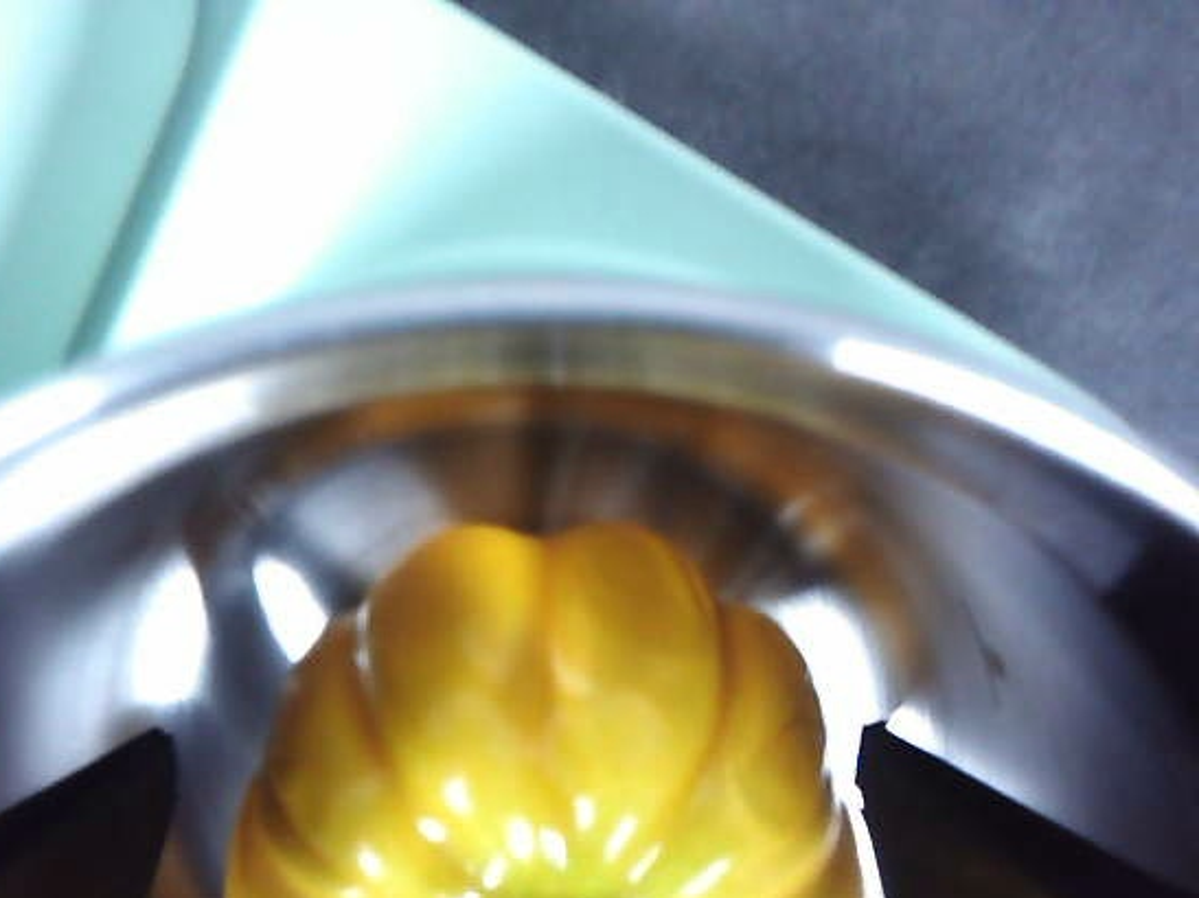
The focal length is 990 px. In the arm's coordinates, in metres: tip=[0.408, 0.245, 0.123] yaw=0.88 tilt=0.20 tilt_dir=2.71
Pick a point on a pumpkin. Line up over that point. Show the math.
Pumpkin: pixel (553, 822)
Spot straight below the gripper: (523, 759)
Gap right in the image ≈ 0.003 m
Gap up in the image ≈ 0.004 m
Image right, in the arm's axes = (cos(yaw), sin(yaw)) = (cos(0.88), sin(0.88)) = (0.637, 0.771)
Image up, in the arm's axes = (-sin(yaw), cos(yaw)) = (-0.771, 0.637)
Move = gap right × image right + gap up × image up = 0.003 × (0.637, 0.771) + 0.004 × (-0.771, 0.637) = (-0.001, 0.005) m
Goal = tip + move = (0.408, 0.245) + (-0.001, 0.005) = (0.407, 0.250) m
Length of the move = √((-0.001)² + 0.005²) = 0.005 m
Lined up before the move (within 0.02 m)? 0.005 < 0.02, so yes
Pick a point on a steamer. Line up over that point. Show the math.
Steamer: pixel (520, 419)
Spot straight below the gripper: (523, 759)
Gap right in the image ≈ -0.003 m
Gap up in the image ≈ 0.039 m
Image right, in the arm's axes = (cos(yaw), sin(yaw)) = (cos(0.88), sin(0.88)) = (0.637, 0.771)
Image up, in the arm's axes = (-sin(yaw), cos(yaw)) = (-0.771, 0.637)
Move = gap right × image right + gap up × image up = -0.003 × (0.637, 0.771) + 0.039 × (-0.771, 0.637) = (-0.032, 0.023) m
Goal = tip + move = (0.408, 0.245) + (-0.032, 0.023) = (0.376, 0.268) m
Length of the move = √((-0.032)² + 0.023²) = 0.039 m
Lined up before the move (within 0.02 m)? 0.039 ≥ 0.02, so no
